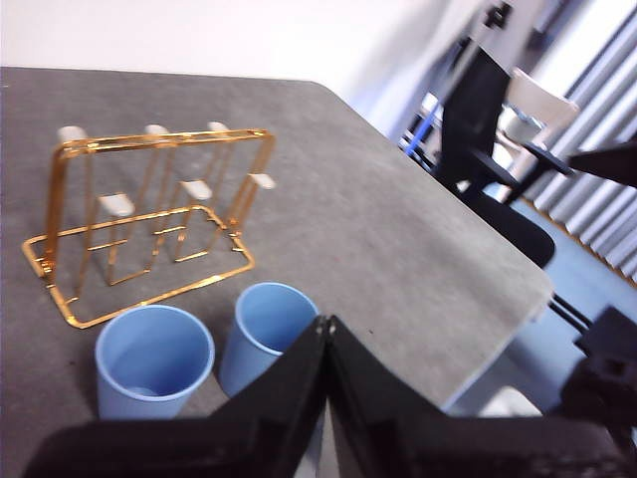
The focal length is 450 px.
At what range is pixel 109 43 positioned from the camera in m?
0.760

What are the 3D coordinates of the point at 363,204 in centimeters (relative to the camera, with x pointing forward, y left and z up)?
(82.9, -7.0, 6.5)

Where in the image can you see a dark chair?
[487,149]

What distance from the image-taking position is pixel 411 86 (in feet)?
4.958

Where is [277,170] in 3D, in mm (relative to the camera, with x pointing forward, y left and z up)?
(786, 85, 120)

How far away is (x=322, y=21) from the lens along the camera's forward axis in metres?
1.041

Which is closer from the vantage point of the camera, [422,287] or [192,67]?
[422,287]

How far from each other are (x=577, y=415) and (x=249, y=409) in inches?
21.10

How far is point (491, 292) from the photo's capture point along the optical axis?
31.40 inches

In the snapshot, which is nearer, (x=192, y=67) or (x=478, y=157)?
(x=192, y=67)

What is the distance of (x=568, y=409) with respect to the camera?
1.705ft

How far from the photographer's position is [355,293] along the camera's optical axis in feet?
2.114

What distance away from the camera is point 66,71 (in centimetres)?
72.2

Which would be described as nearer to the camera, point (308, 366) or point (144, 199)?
point (308, 366)

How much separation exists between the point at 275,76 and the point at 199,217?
0.575 metres

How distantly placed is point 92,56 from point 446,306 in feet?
2.333

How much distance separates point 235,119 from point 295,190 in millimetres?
205

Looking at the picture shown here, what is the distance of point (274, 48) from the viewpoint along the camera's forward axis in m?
1.006
